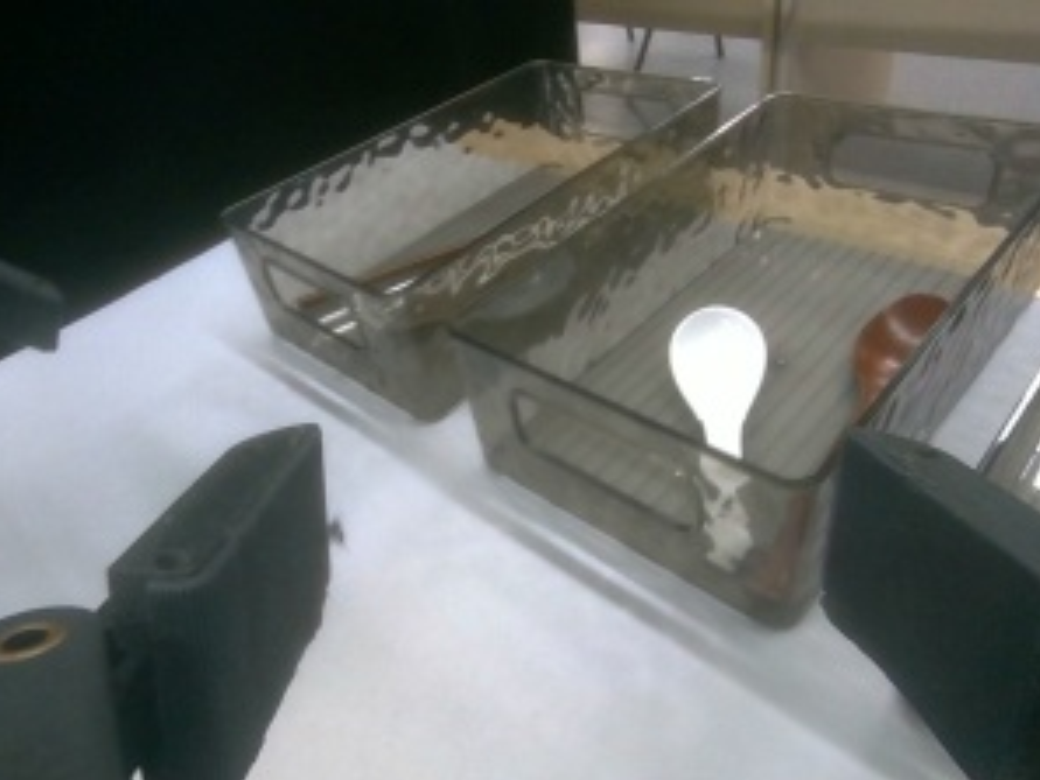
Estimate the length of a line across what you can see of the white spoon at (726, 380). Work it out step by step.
Real span ~ 4.0 cm
Edge pixels: (670, 364), (758, 390)
Apparent span = sqrt((758 - 670)**2 + (390 - 364)**2) = 92 px
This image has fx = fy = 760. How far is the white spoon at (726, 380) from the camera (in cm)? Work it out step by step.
Depth = focal length * real span / apparent span = 760 * 4.0 / 92 = 33.0 cm
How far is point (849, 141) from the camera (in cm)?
40.0
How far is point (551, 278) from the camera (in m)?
0.332
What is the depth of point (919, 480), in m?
0.083
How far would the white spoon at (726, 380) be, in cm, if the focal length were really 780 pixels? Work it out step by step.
Depth = focal length * real span / apparent span = 780 * 4.0 / 92 = 33.9 cm
